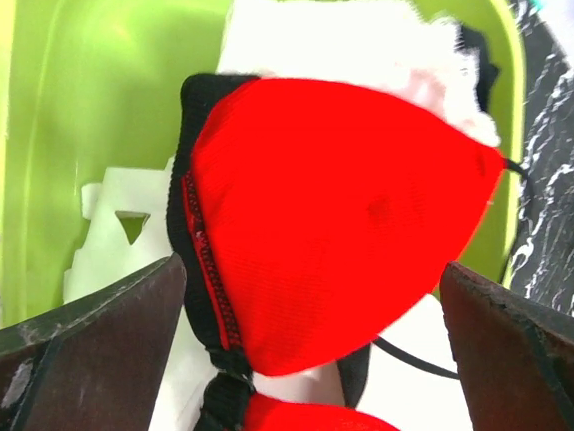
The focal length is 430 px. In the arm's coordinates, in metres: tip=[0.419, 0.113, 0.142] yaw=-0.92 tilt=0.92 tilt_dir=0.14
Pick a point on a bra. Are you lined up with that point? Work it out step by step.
Bra: pixel (339, 211)
Going straight down, the gripper lands at: (289, 262)
Gap right in the image ≈ 0.021 m
Gap up in the image ≈ 0.018 m
Image right, in the arm's axes = (cos(yaw), sin(yaw)) = (cos(-0.92), sin(-0.92)) = (0.606, -0.796)
Image up, in the arm's axes = (-sin(yaw), cos(yaw)) = (0.796, 0.606)
Move = gap right * image right + gap up * image up = 0.021 * (0.606, -0.796) + 0.018 * (0.796, 0.606) = (0.027, -0.006) m
New position = tip + move = (0.419, 0.113) + (0.027, -0.006) = (0.446, 0.107) m
Distance to move = sqrt(0.027^2 + (-0.006)^2) = 0.028 m
Lined up (within 0.02 m)? 0.028 >= 0.02, so no
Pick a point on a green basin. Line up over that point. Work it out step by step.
Green basin: pixel (49, 121)
Going straight down, the gripper lands at: (289, 262)
Gap right in the image ≈ -0.073 m
Gap up in the image ≈ 0.056 m
Image right, in the arm's axes = (cos(yaw), sin(yaw)) = (cos(-0.92), sin(-0.92)) = (0.606, -0.796)
Image up, in the arm's axes = (-sin(yaw), cos(yaw)) = (0.796, 0.606)
Move = gap right * image right + gap up * image up = -0.073 * (0.606, -0.796) + 0.056 * (0.796, 0.606) = (0.000, 0.092) m
New position = tip + move = (0.419, 0.113) + (0.000, 0.092) = (0.419, 0.205) m
Distance to move = sqrt(0.000^2 + 0.092^2) = 0.092 m
Lined up before the move (within 0.02 m)? 0.092 >= 0.02, so no
